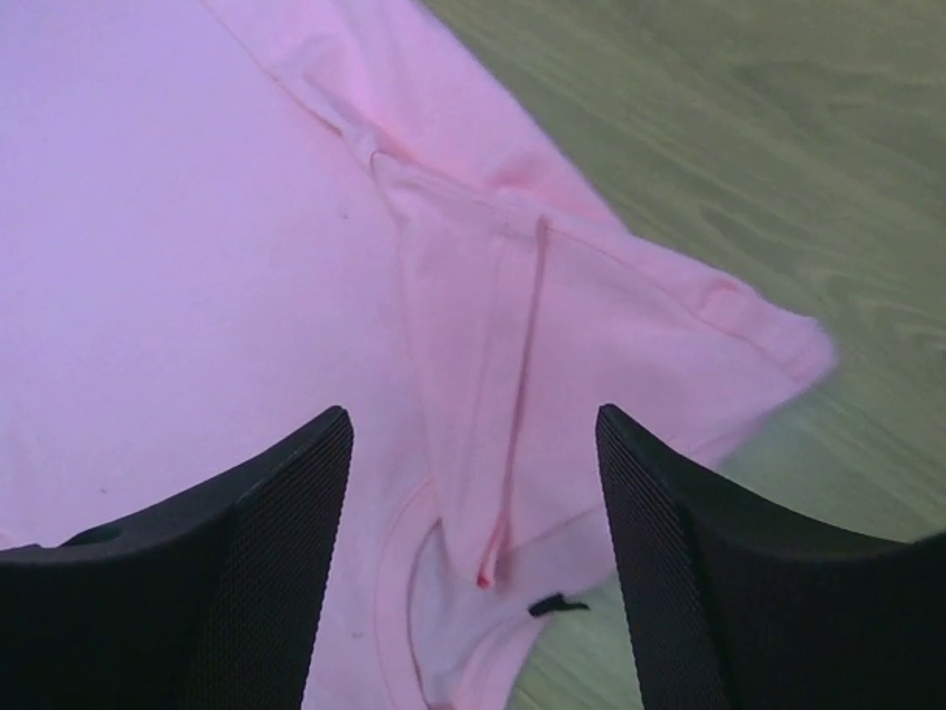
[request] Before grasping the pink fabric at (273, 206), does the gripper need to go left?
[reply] Yes
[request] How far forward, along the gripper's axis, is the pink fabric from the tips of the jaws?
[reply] ~0.161 m
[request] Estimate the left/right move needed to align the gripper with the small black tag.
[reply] Right by 0.033 m
